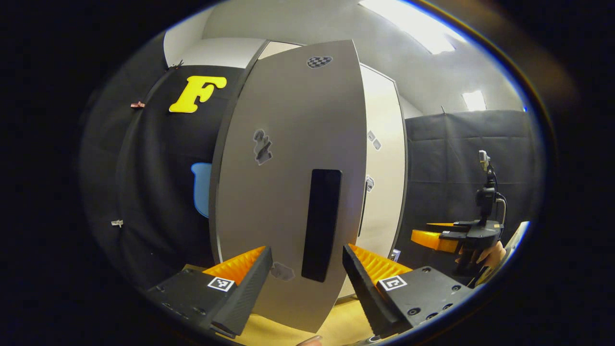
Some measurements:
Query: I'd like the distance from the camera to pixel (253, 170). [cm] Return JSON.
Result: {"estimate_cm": 23}
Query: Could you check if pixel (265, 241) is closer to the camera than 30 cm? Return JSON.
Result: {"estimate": true}
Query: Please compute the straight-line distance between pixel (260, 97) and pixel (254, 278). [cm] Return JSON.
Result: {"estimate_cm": 30}
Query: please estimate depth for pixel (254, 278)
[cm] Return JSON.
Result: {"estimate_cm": 9}
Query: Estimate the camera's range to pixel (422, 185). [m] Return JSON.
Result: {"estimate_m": 0.98}
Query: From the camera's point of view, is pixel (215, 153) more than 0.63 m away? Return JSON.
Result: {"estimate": false}
